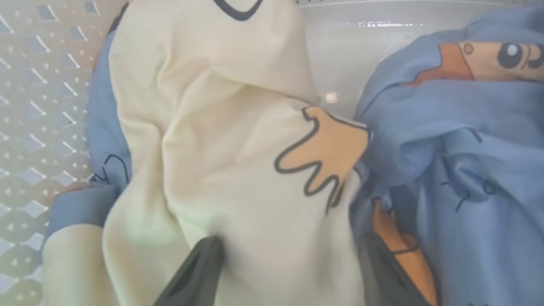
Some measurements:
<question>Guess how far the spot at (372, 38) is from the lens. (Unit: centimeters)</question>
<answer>That's 19.9 centimetres.</answer>
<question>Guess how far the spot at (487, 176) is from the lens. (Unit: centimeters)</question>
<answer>That's 10.6 centimetres.</answer>
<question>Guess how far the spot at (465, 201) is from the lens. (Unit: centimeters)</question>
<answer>That's 10.8 centimetres.</answer>
